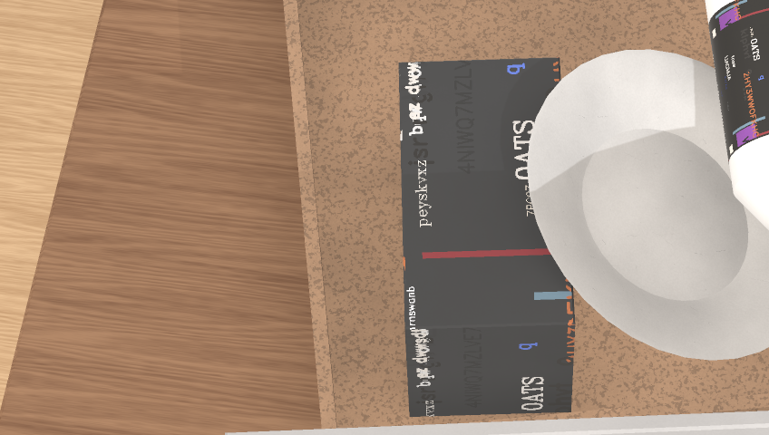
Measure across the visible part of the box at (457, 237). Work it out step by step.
Real size: about 5.7 cm
Edge pixels: (403, 239), (541, 235)
Size in the image = sqrt((541 - 403)^2 + (239 - 235)^2) = 138 px
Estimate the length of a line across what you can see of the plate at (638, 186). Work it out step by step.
Real size: about 13.6 cm
Edge pixels: (596, 58), (696, 358)
Size in the image = sqrt((696 - 596)^2 + (358 - 58)^2) = 316 px
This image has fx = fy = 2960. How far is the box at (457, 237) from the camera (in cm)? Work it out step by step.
Depth = focal length * real size / size in the image = 2960 * 5.7 / 138 = 122.3 cm
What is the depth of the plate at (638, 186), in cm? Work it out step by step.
Depth = focal length * real size / size in the image = 2960 * 13.6 / 316 = 127.4 cm
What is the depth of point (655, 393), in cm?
125.7
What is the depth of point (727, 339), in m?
1.217
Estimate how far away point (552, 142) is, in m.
1.222
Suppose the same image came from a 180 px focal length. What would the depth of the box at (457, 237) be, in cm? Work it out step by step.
Depth = focal length * real size / size in the image = 180 * 5.7 / 138 = 7.4 cm
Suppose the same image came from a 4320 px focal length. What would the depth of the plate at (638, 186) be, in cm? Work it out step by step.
Depth = focal length * real size / size in the image = 4320 * 13.6 / 316 = 185.9 cm
